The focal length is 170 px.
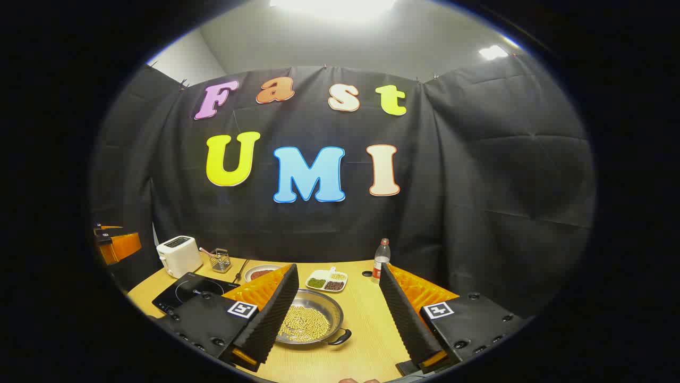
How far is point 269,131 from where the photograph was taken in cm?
79.5

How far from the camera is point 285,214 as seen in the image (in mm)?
821

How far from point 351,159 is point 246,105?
0.744 m

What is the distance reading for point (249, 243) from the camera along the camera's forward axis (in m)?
0.784

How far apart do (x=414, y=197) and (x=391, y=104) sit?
0.672 m

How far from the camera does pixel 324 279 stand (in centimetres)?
63.9

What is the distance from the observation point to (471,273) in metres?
0.593

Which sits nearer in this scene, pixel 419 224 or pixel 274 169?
pixel 274 169

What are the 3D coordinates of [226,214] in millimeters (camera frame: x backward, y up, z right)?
(-756, -110, -608)

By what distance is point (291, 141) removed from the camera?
81.9 cm

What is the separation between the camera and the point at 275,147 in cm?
80.3

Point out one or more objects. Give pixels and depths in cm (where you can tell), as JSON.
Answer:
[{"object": "plastic bottle", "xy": [380, 260]}, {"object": "induction cooktop", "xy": [191, 290]}, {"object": "wooden table", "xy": [367, 319], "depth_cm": 39.9}, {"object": "dark handle", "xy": [340, 339]}]

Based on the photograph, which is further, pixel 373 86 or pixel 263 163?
pixel 373 86

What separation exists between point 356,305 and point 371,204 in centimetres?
57.8

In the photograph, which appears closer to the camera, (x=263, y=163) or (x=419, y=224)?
(x=263, y=163)

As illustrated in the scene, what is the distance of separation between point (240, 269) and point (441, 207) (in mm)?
1142

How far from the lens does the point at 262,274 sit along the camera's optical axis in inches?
23.96

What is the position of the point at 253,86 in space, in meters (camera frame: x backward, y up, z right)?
(-0.763, 0.785, -0.555)
